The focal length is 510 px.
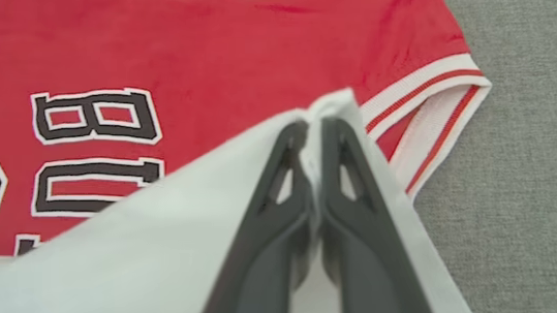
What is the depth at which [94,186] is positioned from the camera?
0.223 m

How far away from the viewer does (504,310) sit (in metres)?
0.190

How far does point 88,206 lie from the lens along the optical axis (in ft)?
0.720

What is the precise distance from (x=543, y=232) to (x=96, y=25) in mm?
224

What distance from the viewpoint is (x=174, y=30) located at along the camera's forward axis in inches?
9.78

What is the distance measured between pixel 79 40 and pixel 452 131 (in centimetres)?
18.5

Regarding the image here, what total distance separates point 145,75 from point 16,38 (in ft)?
0.261

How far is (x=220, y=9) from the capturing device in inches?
9.85

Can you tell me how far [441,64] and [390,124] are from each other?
0.037m

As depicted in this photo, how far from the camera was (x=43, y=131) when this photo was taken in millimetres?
237

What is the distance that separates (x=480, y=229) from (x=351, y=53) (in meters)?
0.093

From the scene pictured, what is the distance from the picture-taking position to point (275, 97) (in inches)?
8.97

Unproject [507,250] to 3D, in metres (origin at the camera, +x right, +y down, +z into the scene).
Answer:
(0.088, 0.036, 0.197)

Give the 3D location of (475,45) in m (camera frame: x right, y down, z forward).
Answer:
(0.093, -0.052, 0.233)

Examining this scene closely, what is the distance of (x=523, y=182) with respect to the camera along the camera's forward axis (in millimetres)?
206

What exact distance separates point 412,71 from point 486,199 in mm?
61

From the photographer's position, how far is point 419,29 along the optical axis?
0.749 ft

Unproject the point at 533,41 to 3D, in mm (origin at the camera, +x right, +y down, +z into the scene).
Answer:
(120, -54, 231)
